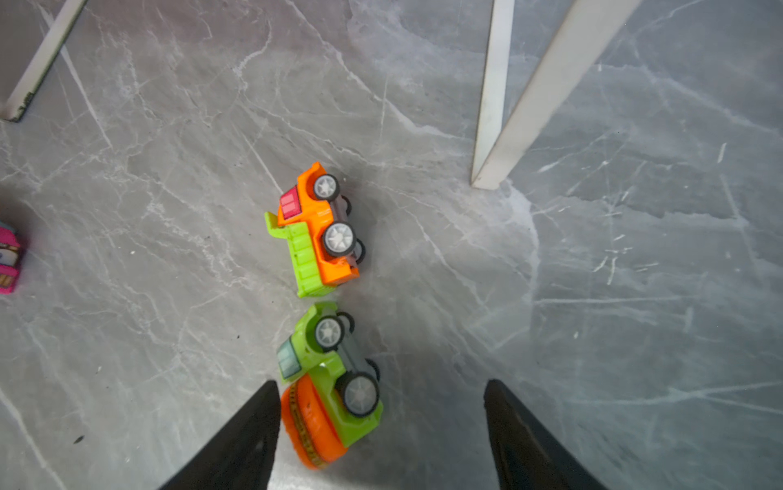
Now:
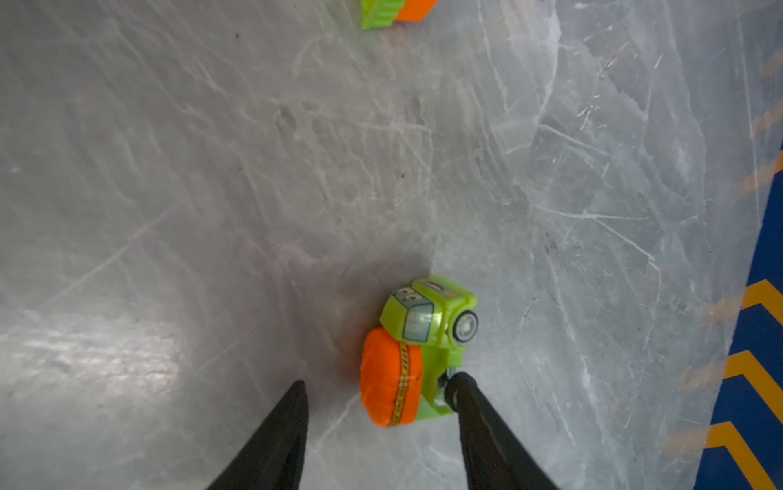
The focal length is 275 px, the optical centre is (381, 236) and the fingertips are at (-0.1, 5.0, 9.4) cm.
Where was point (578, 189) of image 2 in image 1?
[641, 360]
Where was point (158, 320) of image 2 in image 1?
out of view
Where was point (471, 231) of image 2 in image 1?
[471, 453]
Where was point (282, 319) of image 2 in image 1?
out of view
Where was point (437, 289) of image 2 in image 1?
out of view
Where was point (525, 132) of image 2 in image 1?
[515, 317]
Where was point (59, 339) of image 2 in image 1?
out of view
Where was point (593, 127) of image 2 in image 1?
[633, 273]
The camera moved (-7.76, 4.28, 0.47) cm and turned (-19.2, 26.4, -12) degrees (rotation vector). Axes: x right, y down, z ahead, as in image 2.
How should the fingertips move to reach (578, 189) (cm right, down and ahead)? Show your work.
Match in image 1: (641, 360)
Lens distortion: small
Corrected for the turn = (641, 360) rotated by (19.2, -26.4, 12) degrees = (441, 269)
Disparity in x = 441 − 578 = -137 px
Pixels from centre = 441 − 381 = 60 px
Depth = (focal length × move right − pixels from centre × move ahead) ÷ disparity = (275 × (-7.76) − 60 × 0.47) ÷ (-137) = (-2134 − 28.2) ÷ (-137) = -2162.2 ÷ (-137) = 15.8 cm
Right of the camera = (x − centre x) × depth ÷ focal length = (578 − 381) × 15.8 ÷ 275 = 11.3 cm
Down from the camera = (y − centre y) × depth ÷ focal length = (189 − 236) × 15.8 ÷ 275 = -2.7 cm
Offset = (right, down, depth) − fingertips = (11.3, -2.7, 15.8) − (-0.1, 5.0, 9.4) = (11.4, -7.7, 6.4) cm
Would closing now pinch that exact spot? no
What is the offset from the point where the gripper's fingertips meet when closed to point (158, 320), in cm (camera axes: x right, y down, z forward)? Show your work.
Match in image 1: out of view, so can't triangulate
Depth ≈ 8.3 cm
Right of the camera ≈ -6.8 cm
Down from the camera ≈ 2.4 cm
Offset = (right, down, depth) − fingertips = (-6.8, 2.4, 8.3) − (-0.1, 5.0, 9.4) = (-6.7, -2.6, -1.1) cm
Would closing now pinch that exact spot? no
